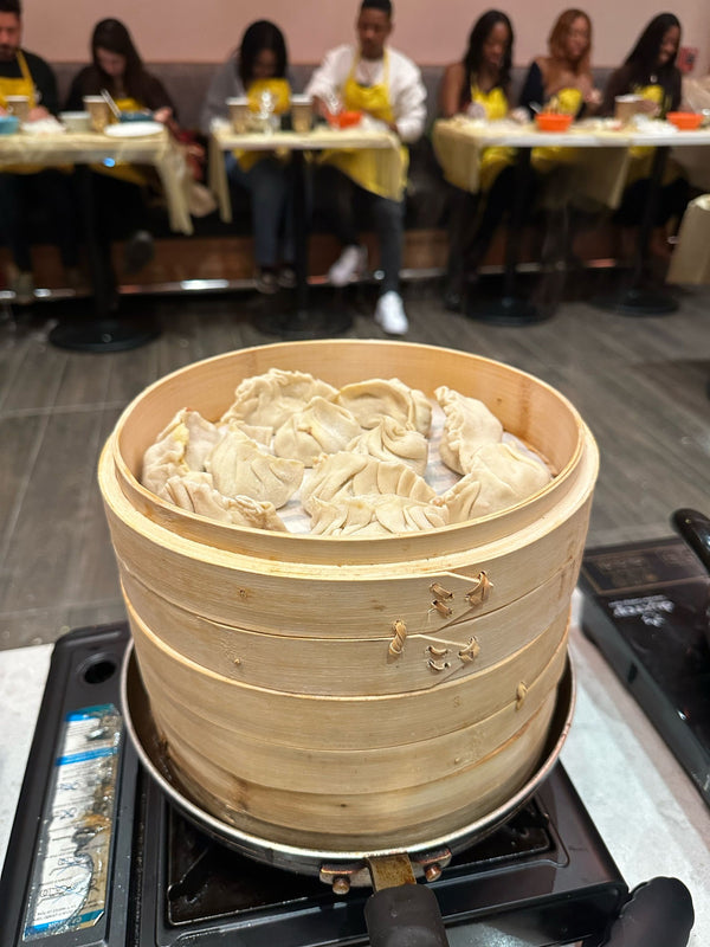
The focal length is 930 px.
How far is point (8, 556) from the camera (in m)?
2.304
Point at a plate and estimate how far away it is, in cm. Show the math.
Location: (134, 129)
Opposite edges: (104, 131), (163, 127)
Size in the image = sqrt((163 - 104)**2 + (131 - 127)**2) = 59 px
Real size ~ 20.1 cm
Depth = focal length * real size / size in the image = 930 * 20.1 / 59 = 316.8 cm
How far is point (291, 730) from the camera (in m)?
1.252
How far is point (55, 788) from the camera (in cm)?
148.7
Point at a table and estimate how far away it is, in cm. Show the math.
Location: (298, 150)
Opposite edges: (296, 131), (303, 337)
Size in the image = sqrt((303 - 296)**2 + (337 - 131)**2) = 206 px
Real size ~ 75.7 cm
Depth = focal length * real size / size in the image = 930 * 75.7 / 206 = 341.8 cm
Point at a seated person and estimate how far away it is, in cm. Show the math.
Location: (496, 163)
Opposite edges: (456, 310), (489, 10)
Size in the image = sqrt((489 - 456)**2 + (310 - 10)**2) = 302 px
Real size ~ 130.3 cm
Depth = focal length * real size / size in the image = 930 * 130.3 / 302 = 401.3 cm
